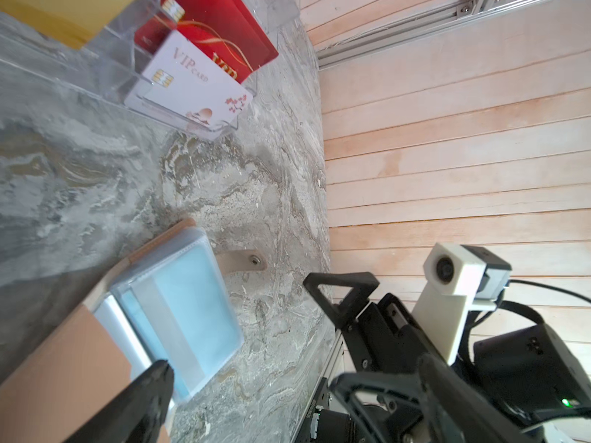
farther one between pixel [568, 407] and pixel [584, 308]: Pixel [584, 308].
distance pixel [568, 407] to pixel [350, 323]: 6.6 inches.
3D dist pixel [584, 308] to pixel [54, 69]: 36.5 inches.
spatial distance pixel [201, 96] to pixel [8, 349]: 6.7 inches.
pixel [358, 319] farther than pixel [201, 96] by: 3.2 inches.
z offset pixel [54, 69] from pixel [8, 349]: 0.9 inches.
pixel [350, 323] depth (from camera): 10.4 inches.
